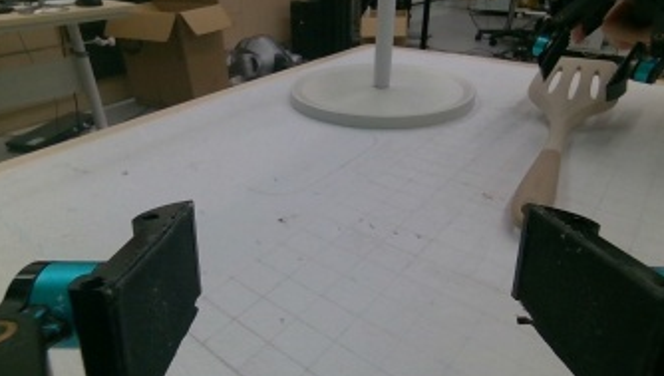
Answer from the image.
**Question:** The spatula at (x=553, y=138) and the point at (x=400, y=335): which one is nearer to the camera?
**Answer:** The point at (x=400, y=335).

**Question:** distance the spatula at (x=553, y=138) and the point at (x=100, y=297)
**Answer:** Around 40.5 cm.

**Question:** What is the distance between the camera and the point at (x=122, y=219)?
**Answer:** Around 28.8 cm.

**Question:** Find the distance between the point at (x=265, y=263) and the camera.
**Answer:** Around 24.5 cm.

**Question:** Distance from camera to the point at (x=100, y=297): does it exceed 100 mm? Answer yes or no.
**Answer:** No.

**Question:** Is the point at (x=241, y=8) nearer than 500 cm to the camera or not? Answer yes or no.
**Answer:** Yes.

